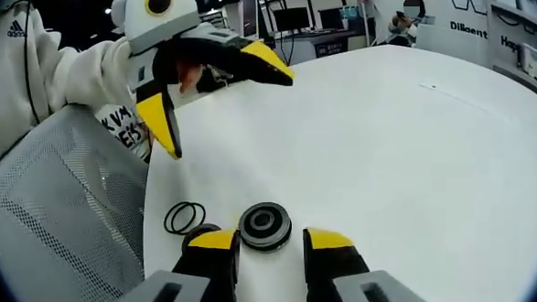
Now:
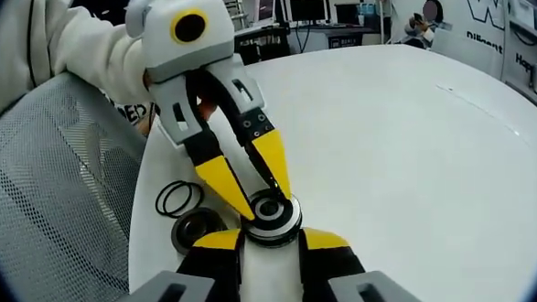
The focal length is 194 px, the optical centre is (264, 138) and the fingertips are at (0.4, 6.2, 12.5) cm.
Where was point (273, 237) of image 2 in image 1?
[267, 243]
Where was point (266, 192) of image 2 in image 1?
[260, 205]
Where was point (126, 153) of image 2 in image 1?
[129, 177]
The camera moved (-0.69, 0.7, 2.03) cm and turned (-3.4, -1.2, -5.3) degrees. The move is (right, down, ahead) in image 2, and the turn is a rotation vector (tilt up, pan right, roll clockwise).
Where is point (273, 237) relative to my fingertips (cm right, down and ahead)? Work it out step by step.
In image 1: (267, 243)
Lens distortion: too large to triangulate
Depth: about 10.9 cm
Right of the camera: about 0.6 cm
Down from the camera: about 6.1 cm
From the fingertips = (right, down, depth) - fingertips = (0.6, 6.1, 10.9) - (0.4, 6.2, 12.5) = (0.2, -0.1, -1.6) cm
Would closing now pinch that exact spot? yes
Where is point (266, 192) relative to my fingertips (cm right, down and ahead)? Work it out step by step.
In image 1: (260, 205)
Lens distortion: small
Without the rotation = (260, 205) rotated by (3.4, 1.2, 5.3) degrees = (259, 192)
Disparity in x = 259 - 266 = -7 px, too small to triangulate
Depth: about 13.5 cm
Right of the camera: about 0.2 cm
Down from the camera: about 3.9 cm
From the fingertips = (right, down, depth) - fingertips = (0.2, 3.9, 13.5) - (0.4, 6.2, 12.5) = (-0.2, -2.3, 1.0) cm
Would closing now pinch that exact spot? no
